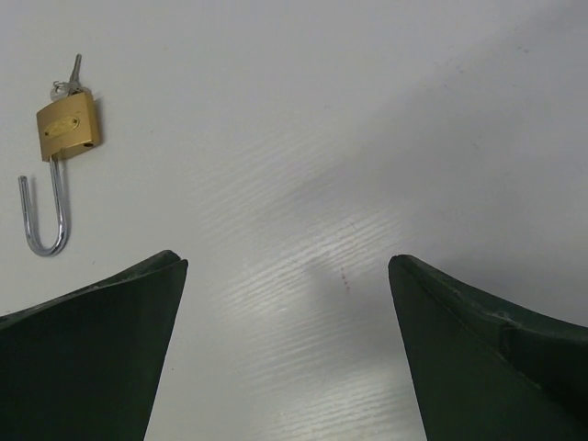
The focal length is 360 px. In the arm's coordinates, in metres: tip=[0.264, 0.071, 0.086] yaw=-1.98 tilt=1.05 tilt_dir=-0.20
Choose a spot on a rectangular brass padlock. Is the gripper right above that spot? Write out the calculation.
Rectangular brass padlock: at (68, 121)
Where the gripper would land: (337, 268)
Error right in the picture ≈ -0.227 m
Error up in the picture ≈ 0.123 m
Picture right, in the arm's axes = (cos(yaw), sin(yaw)) = (cos(-1.98), sin(-1.98)) = (-0.398, -0.917)
Picture up, in the arm's axes = (-sin(yaw), cos(yaw)) = (0.917, -0.398)
Move = error right × picture right + error up × picture up = -0.227 × (-0.398, -0.917) + 0.123 × (0.917, -0.398) = (0.203, 0.159) m
New position = tip + move = (0.264, 0.071) + (0.203, 0.159) = (0.467, 0.230) m
Distance to move = √(0.203² + 0.159²) = 0.258 m
Lined up (within 0.02 m)? 0.258 ≥ 0.02, so no
